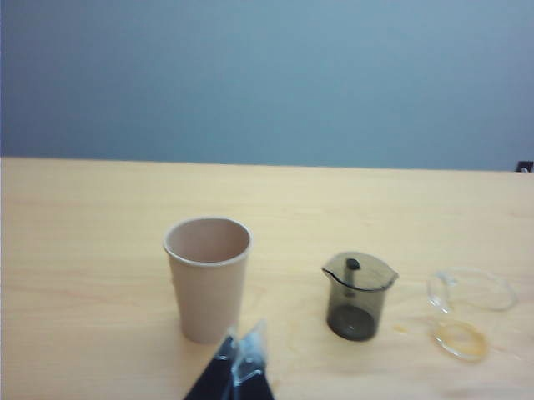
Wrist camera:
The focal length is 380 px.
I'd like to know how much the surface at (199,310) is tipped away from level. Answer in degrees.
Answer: About 83 deg
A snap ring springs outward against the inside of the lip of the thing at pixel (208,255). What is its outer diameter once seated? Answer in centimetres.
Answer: About 7.0 centimetres
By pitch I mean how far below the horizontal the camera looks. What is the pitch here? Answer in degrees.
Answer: About 26 deg
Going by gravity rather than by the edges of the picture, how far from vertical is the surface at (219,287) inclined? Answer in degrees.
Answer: About 8 deg
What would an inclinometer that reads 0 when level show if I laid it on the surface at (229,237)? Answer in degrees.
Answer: About 82 deg
